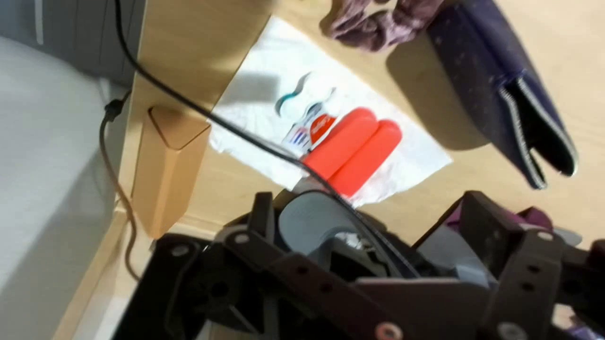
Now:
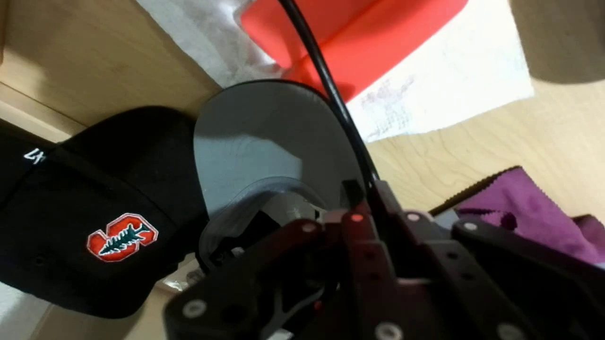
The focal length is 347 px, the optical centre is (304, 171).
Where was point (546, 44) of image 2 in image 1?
[451, 138]
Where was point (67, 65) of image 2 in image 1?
[218, 201]
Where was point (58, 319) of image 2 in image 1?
out of view
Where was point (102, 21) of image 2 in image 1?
[236, 179]
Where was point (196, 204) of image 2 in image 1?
hidden
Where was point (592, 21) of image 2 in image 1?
[467, 125]
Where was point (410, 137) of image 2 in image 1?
[402, 191]
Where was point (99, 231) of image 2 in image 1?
hidden
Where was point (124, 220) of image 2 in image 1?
hidden
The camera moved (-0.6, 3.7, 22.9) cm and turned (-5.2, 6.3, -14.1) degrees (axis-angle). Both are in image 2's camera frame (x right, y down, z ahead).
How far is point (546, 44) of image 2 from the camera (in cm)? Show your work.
In image 1: (451, 138)
Lens distortion: small
Without the rotation = (451, 138) rotated by (5.2, -6.3, 14.1) degrees = (416, 139)
Disparity in x = 416 - 546 = -130 px
Pixels from centre = 416 - 304 = 112 px
Depth = (focal length * move right - pixels from centre * move ahead) / disparity = (347 * (-0.6) - 112 * 22.9) / (-130) = (-208.2 - 2564.8) / (-130) = -2773 / (-130) = 21.3 cm
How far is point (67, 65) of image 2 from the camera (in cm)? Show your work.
In image 1: (218, 201)
Lens distortion: small
Without the rotation = (218, 201) rotated by (5.2, -6.3, 14.1) degrees = (176, 143)
Disparity in x = 176 - 67 = 109 px
Pixels from centre = 176 - 304 = -128 px
Depth = (focal length * move right - pixels from centre * move ahead) / disparity = (347 * (-0.6) - (-128) * 22.9) / 109 = (-208.2 - (-2931.2)) / 109 = 2723 / 109 = 25.0 cm
